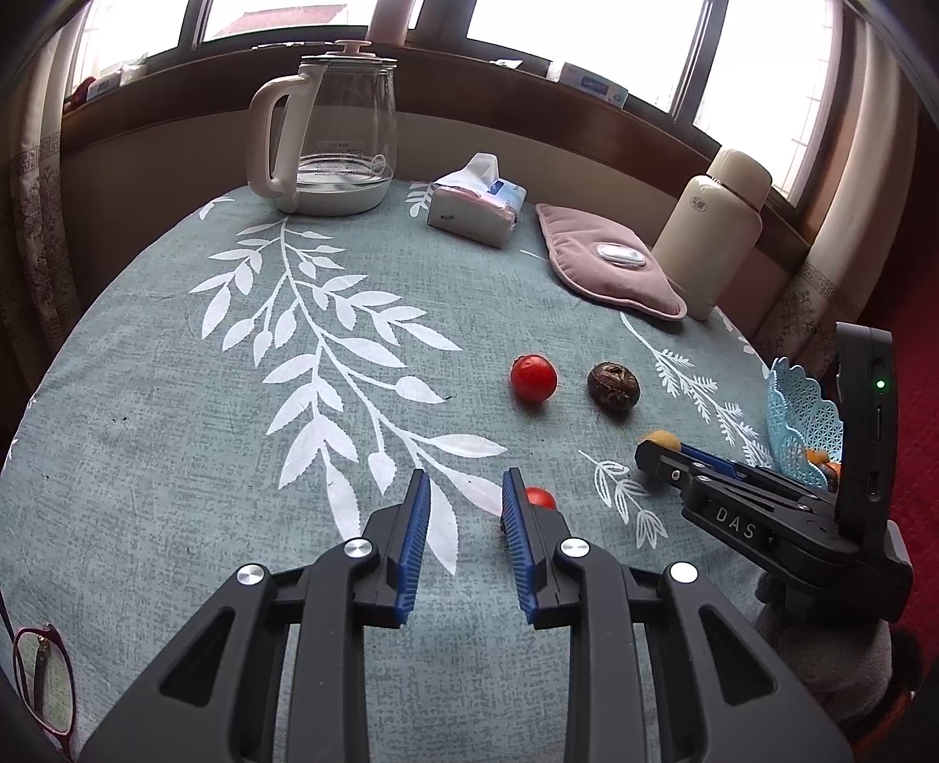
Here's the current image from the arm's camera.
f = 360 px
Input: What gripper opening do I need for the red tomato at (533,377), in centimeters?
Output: 2.9cm
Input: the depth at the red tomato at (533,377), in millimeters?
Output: 216mm
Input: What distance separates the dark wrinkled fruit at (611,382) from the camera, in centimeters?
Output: 23.3cm
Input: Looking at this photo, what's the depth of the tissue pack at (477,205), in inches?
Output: 13.6in
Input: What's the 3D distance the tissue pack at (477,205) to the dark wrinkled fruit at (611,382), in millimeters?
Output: 235mm
